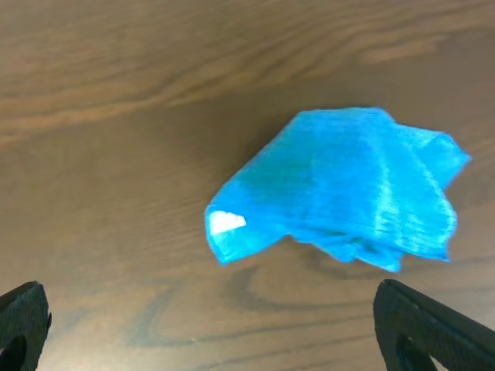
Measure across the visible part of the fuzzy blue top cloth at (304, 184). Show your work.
True size: about 20.9 cm
Endpoints: (228, 181), (443, 192)
Apparent size = sqrt((443 - 228)^2 + (192 - 181)^2) = 215 px
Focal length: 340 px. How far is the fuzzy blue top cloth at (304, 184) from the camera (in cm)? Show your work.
Depth = focal length * true size / apparent size = 340 * 20.9 / 215 = 33.1 cm
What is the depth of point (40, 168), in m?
0.334
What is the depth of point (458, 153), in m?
0.342
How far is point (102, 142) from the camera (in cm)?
34.3
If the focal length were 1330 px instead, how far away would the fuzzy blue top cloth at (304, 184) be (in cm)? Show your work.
Depth = focal length * true size / apparent size = 1330 * 20.9 / 215 = 129.3 cm
